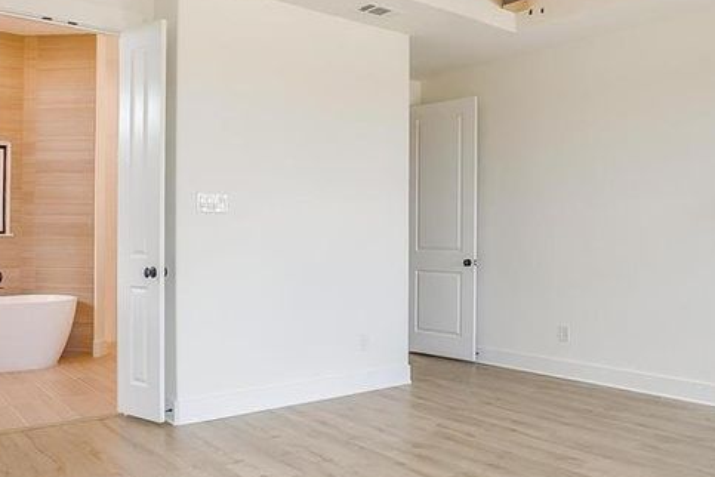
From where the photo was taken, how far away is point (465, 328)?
6.06 m

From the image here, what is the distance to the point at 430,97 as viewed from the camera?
21.9 feet

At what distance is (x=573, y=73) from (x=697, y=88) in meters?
1.01

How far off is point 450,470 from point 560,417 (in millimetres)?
1308

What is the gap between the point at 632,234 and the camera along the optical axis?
200 inches

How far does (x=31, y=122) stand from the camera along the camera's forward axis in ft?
21.1

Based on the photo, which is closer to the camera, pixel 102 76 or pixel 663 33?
pixel 663 33

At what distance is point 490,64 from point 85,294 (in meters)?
4.40

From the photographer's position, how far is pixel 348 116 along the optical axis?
488 centimetres

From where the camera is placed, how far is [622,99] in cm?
515

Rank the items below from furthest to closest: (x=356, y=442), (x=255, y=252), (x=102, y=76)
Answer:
(x=102, y=76)
(x=255, y=252)
(x=356, y=442)

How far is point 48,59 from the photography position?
6.40 metres

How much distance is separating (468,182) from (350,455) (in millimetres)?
3187

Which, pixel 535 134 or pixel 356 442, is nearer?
pixel 356 442

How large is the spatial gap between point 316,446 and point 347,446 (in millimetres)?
169

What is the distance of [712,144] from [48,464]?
4.55 m

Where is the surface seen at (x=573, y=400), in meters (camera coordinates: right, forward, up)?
(1.51, 4.73, -1.13)

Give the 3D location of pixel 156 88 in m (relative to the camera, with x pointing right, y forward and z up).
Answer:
(-1.21, 3.95, 0.90)

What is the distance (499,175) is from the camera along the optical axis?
5.99 m

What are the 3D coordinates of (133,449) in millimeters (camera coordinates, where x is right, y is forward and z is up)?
(-1189, 3503, -1118)

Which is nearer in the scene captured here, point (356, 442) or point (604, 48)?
point (356, 442)

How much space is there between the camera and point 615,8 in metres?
4.64

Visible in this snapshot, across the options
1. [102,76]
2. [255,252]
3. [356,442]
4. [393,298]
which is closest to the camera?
[356,442]
